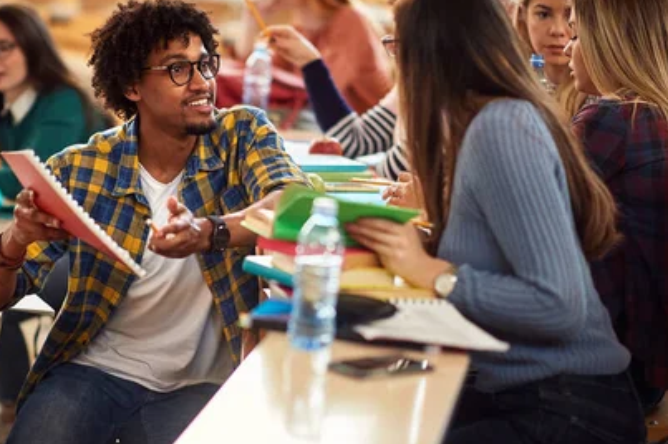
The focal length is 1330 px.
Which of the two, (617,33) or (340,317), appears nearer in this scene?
(340,317)

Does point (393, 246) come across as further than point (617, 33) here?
No

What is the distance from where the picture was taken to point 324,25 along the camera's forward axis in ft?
16.3

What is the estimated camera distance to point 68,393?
2.50 metres

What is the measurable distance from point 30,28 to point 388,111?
3.65ft

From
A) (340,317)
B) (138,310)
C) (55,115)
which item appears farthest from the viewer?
(55,115)

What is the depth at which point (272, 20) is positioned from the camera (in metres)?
7.23

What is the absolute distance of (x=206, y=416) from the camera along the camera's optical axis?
5.73ft

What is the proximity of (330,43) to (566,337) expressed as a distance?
3016 millimetres

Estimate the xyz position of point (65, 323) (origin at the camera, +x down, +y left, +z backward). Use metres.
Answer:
(0.20, 0.52, -2.59)

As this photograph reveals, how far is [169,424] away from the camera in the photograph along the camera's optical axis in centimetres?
250

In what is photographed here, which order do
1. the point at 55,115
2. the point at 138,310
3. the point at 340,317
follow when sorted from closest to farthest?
the point at 340,317
the point at 138,310
the point at 55,115

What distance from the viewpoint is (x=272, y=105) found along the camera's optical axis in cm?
522

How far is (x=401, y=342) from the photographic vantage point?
197 cm

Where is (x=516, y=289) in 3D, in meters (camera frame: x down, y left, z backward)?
(0.10, -0.26, -1.94)

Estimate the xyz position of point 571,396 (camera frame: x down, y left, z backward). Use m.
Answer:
(0.27, -0.36, -2.03)

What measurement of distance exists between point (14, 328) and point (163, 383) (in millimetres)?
1548

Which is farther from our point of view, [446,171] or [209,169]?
[209,169]

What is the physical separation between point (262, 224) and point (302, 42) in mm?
1994

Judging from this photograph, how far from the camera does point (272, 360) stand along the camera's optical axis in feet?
6.42

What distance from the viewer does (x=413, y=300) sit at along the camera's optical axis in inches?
79.6

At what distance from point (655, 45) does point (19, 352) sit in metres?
2.20

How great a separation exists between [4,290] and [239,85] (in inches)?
102
